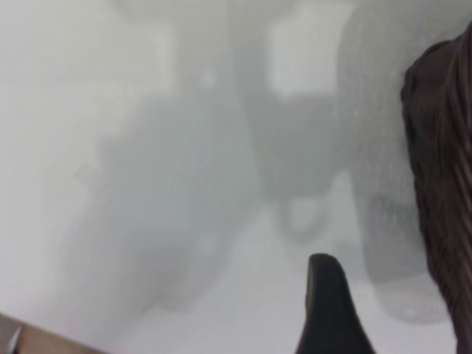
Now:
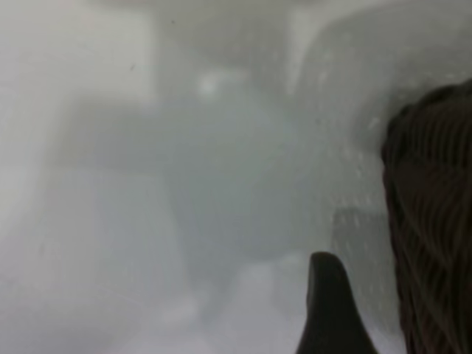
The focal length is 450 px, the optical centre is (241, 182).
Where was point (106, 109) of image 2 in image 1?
[193, 68]
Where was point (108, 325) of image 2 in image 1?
[193, 227]
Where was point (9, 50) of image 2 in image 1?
[131, 28]
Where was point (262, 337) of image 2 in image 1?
[304, 240]
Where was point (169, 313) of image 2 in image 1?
[235, 219]
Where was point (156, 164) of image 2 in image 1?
[227, 107]
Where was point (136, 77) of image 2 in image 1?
[213, 44]
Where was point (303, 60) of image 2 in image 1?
[330, 29]
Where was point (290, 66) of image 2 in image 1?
[320, 34]
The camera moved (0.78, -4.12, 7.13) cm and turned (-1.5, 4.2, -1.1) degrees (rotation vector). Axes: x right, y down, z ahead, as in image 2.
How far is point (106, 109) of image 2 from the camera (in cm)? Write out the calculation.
Same point in image 1: (193, 68)
Lens distortion: small
With the camera's turn undone = (193, 68) rotated by (1.5, -4.2, 1.1) degrees = (161, 53)
Disparity in y = 53 − 109 = -56 px
Pixels from centre = 53 − 182 = -129 px
Depth = (focal length × move down − pixels from centre × move ahead) / disparity = (450 × (-4.12) − (-129) × 7.13) / (-56) = (-1854 − (-919.77)) / (-56) = -934.23 / (-56) = 16.7 cm
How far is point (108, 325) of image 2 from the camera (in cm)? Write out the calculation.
Same point in image 1: (193, 227)
Lens distortion: small
With the camera's turn undone = (193, 227) rotated by (1.5, -4.2, 1.1) degrees = (159, 214)
Disparity in y = 214 − 325 = -111 px
Pixels from centre = 214 − 182 = 32 px
Depth = (focal length × move down − pixels from centre × move ahead) / disparity = (450 × (-4.12) − 32 × 7.13) / (-111) = (-1854 − 228.16) / (-111) = -2082.16 / (-111) = 18.8 cm
